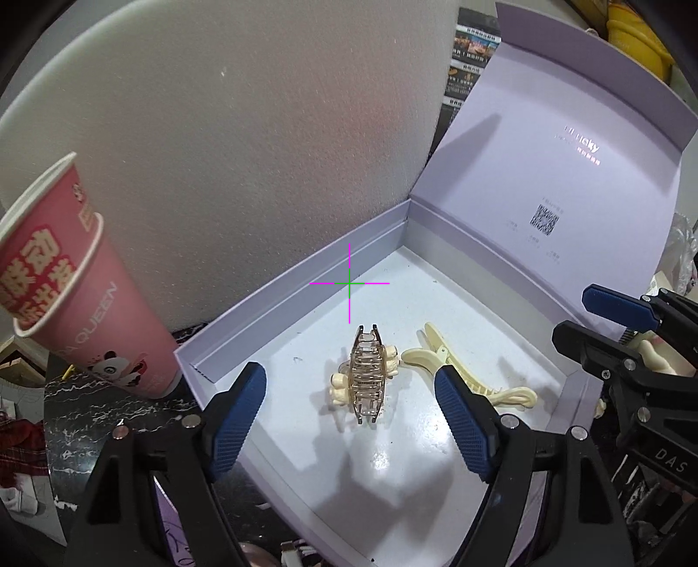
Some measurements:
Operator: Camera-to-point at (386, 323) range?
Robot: 21.3 cm
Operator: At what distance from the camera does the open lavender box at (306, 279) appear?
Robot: 19.0 cm
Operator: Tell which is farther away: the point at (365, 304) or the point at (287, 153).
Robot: the point at (365, 304)
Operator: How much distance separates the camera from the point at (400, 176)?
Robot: 20.2 cm
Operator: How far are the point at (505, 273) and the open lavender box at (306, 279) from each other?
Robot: 15.6 cm
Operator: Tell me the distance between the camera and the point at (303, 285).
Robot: 19.1 cm
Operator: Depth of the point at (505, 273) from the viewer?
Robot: 18.7 cm
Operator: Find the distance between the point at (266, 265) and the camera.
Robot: 19.9 cm
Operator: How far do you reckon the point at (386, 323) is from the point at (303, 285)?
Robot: 7.3 cm
